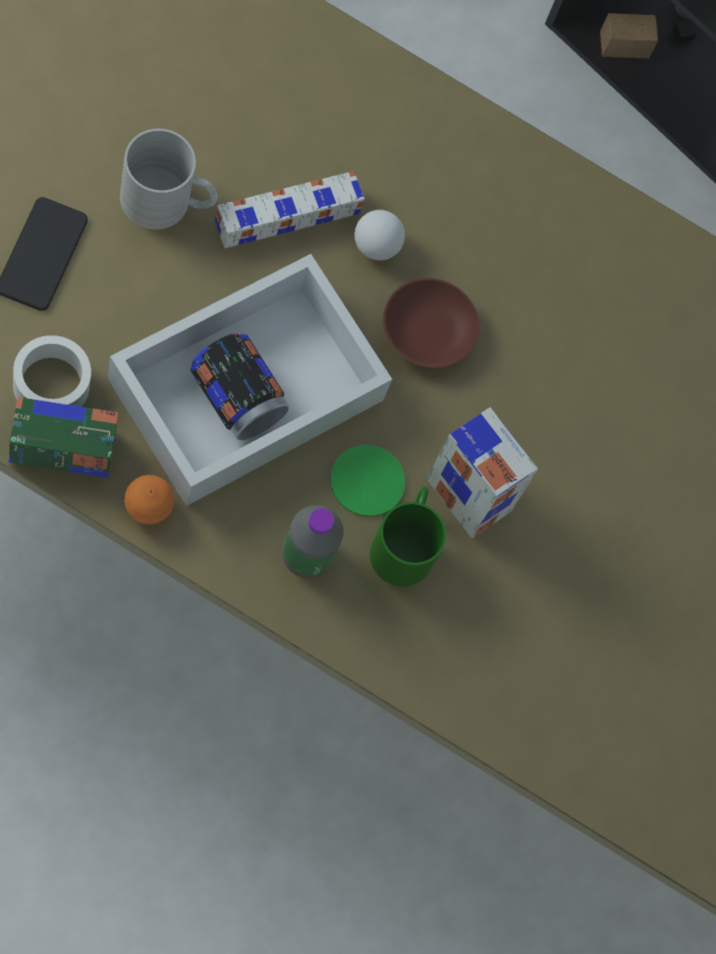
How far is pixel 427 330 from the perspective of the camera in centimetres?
321.0

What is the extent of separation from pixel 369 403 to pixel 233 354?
7.90 inches

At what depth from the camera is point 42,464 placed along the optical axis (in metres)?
3.060

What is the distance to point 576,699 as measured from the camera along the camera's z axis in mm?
3072

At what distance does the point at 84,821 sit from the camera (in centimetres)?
361.9

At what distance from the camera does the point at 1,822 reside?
3.601 meters

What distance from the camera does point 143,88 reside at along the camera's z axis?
10.742ft

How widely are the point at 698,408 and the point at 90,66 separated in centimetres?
94.0

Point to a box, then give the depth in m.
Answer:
(481, 472), 2.976 m

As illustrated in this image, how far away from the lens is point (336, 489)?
3116mm

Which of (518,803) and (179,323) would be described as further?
(518,803)

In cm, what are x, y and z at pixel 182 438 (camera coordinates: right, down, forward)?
(-22.6, -5.0, 311.0)

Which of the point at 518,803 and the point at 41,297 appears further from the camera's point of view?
the point at 518,803

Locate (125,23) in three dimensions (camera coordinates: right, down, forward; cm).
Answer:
(-31.8, -61.9, 330.4)

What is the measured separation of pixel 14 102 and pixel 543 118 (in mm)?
1193

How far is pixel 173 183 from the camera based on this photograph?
3.229 metres

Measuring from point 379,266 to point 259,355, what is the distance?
0.804ft
